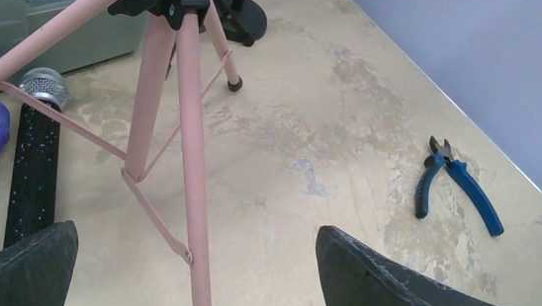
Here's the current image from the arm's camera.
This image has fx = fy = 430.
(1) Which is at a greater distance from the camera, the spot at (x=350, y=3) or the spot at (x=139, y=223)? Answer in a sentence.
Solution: For the spot at (x=350, y=3) versus the spot at (x=139, y=223), the deeper object is the spot at (x=350, y=3).
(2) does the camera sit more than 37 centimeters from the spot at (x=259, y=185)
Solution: yes
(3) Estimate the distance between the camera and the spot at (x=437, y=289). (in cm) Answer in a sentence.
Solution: The spot at (x=437, y=289) has a depth from the camera of 9.3 centimeters.
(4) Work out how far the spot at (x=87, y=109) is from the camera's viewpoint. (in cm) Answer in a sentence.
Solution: The camera's distance to the spot at (x=87, y=109) comes out to 46.7 centimeters.
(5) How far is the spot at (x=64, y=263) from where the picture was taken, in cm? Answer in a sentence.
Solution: The z-distance from the camera to the spot at (x=64, y=263) is 12.8 centimeters.
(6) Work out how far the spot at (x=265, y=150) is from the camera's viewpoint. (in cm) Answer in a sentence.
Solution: The spot at (x=265, y=150) is at a depth of 52.9 centimeters.
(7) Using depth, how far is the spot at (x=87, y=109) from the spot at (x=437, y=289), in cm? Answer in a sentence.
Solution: Going straight from the spot at (x=87, y=109) to the spot at (x=437, y=289) covers 45.4 centimeters.
